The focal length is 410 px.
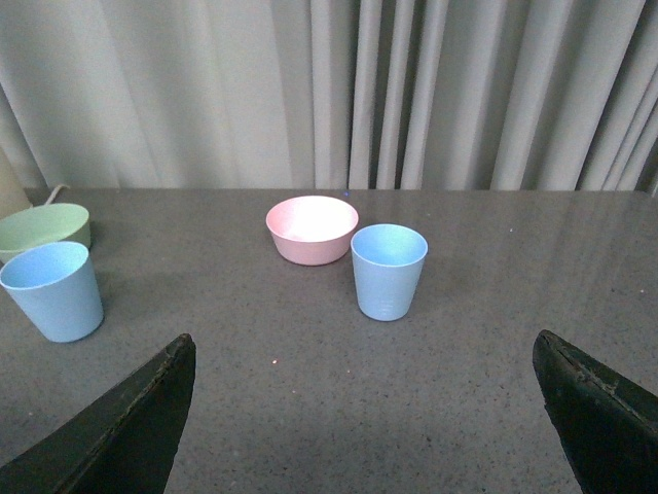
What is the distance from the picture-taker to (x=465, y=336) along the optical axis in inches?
16.52

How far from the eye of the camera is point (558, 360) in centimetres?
9.0

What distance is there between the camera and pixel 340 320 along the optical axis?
17.38 inches

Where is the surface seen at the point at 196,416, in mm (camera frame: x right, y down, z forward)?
(-111, 138, 343)

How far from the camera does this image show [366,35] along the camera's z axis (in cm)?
56.6

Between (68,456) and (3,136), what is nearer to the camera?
(68,456)

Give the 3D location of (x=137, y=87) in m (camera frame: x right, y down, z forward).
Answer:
(-0.300, -0.256, 0.635)

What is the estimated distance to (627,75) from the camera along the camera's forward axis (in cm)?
58.9

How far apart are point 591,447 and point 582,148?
2.336ft

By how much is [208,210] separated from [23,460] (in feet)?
2.040

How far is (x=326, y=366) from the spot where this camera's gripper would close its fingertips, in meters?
0.300

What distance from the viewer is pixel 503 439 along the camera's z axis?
324 mm

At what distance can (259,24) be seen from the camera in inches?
22.97

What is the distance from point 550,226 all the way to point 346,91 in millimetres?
372

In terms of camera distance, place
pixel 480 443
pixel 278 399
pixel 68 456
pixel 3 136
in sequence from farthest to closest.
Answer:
pixel 3 136
pixel 278 399
pixel 480 443
pixel 68 456

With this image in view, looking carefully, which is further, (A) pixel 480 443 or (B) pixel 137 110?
(B) pixel 137 110

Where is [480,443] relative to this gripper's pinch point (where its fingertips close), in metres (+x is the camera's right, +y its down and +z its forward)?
(0.112, 0.129, 0.221)

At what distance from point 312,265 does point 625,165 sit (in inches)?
22.31

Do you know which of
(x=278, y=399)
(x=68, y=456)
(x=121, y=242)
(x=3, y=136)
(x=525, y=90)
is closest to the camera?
(x=68, y=456)

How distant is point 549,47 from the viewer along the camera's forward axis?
569 millimetres

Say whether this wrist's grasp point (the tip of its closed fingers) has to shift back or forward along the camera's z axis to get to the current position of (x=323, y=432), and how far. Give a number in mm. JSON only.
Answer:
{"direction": "forward", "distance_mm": 229}

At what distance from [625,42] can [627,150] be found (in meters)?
0.179

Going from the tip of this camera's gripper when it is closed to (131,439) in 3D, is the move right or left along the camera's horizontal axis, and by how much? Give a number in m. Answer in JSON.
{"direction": "left", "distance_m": 0.043}

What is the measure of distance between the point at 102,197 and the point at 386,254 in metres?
0.527

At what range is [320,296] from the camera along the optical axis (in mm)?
475

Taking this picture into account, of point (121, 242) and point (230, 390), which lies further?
point (121, 242)

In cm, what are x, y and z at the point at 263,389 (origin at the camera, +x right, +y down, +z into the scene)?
(-5.9, 12.3, 36.5)
